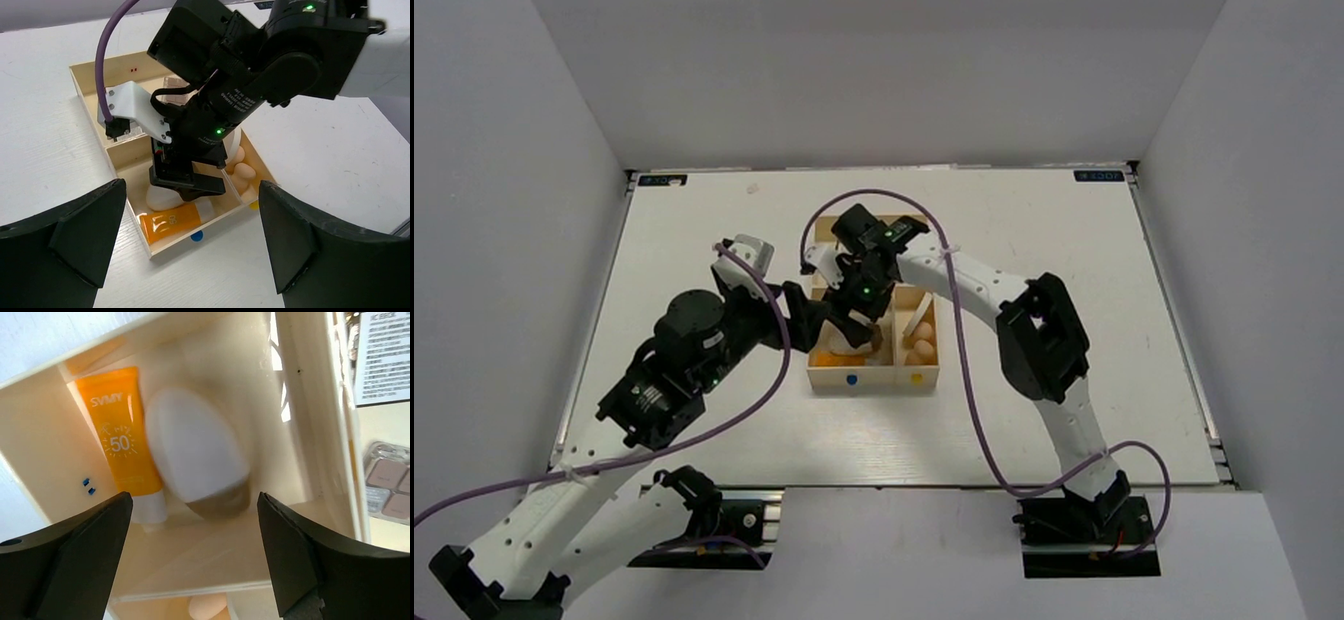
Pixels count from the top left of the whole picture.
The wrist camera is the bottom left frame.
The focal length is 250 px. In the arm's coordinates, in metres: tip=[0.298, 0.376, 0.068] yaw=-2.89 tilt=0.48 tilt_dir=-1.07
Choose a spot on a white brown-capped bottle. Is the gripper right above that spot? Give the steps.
White brown-capped bottle: at (193, 456)
Spot straight below the gripper: (205, 465)
Gap right in the image ≈ -0.010 m
Gap up in the image ≈ 0.007 m
Image right, in the arm's axes = (cos(yaw), sin(yaw)) = (cos(-2.89), sin(-2.89)) = (-0.969, -0.249)
Image up, in the arm's axes = (-sin(yaw), cos(yaw)) = (0.249, -0.969)
Move = gap right × image right + gap up × image up = -0.010 × (-0.969, -0.249) + 0.007 × (0.249, -0.969) = (0.011, -0.004) m
Target = tip + move = (0.298, 0.376) + (0.011, -0.004) = (0.309, 0.372) m
Distance to move = √(0.011² + (-0.004)²) = 0.012 m
Lined up (within 0.02 m)? 0.012 < 0.02, so yes
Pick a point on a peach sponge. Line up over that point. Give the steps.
Peach sponge: at (209, 608)
Spot straight below the gripper: (205, 465)
Gap right in the image ≈ 0.009 m
Gap up in the image ≈ -0.112 m
Image right, in the arm's axes = (cos(yaw), sin(yaw)) = (cos(-2.89), sin(-2.89)) = (-0.969, -0.249)
Image up, in the arm's axes = (-sin(yaw), cos(yaw)) = (0.249, -0.969)
Move = gap right × image right + gap up × image up = 0.009 × (-0.969, -0.249) + (-0.112) × (0.249, -0.969) = (-0.037, 0.106) m
Target = tip + move = (0.298, 0.376) + (-0.037, 0.106) = (0.261, 0.482) m
Distance to move = √((-0.037)² + 0.106²) = 0.112 m
Lined up before the move (within 0.02 m)? 0.112 ≥ 0.02, so no
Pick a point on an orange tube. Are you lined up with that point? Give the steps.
Orange tube: at (121, 446)
Spot straight below the gripper: (205, 465)
Gap right in the image ≈ -0.057 m
Gap up in the image ≈ 0.018 m
Image right, in the arm's axes = (cos(yaw), sin(yaw)) = (cos(-2.89), sin(-2.89)) = (-0.969, -0.249)
Image up, in the arm's axes = (-sin(yaw), cos(yaw)) = (0.249, -0.969)
Move = gap right × image right + gap up × image up = -0.057 × (-0.969, -0.249) + 0.018 × (0.249, -0.969) = (0.060, -0.003) m
Target = tip + move = (0.298, 0.376) + (0.060, -0.003) = (0.358, 0.373) m
Distance to move = √(0.060² + (-0.003)²) = 0.060 m
Lined up (within 0.02 m)? 0.060 ≥ 0.02, so no
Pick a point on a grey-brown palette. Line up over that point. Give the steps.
Grey-brown palette: at (388, 485)
Spot straight below the gripper: (205, 465)
Gap right in the image ≈ 0.127 m
Gap up in the image ≈ -0.002 m
Image right, in the arm's axes = (cos(yaw), sin(yaw)) = (cos(-2.89), sin(-2.89)) = (-0.969, -0.249)
Image up, in the arm's axes = (-sin(yaw), cos(yaw)) = (0.249, -0.969)
Move = gap right × image right + gap up × image up = 0.127 × (-0.969, -0.249) + (-0.002) × (0.249, -0.969) = (-0.124, -0.030) m
Target = tip + move = (0.298, 0.376) + (-0.124, -0.030) = (0.174, 0.346) m
Distance to move = √((-0.124)² + (-0.030)²) = 0.128 m
Lined up before the move (within 0.02 m)? 0.128 ≥ 0.02, so no
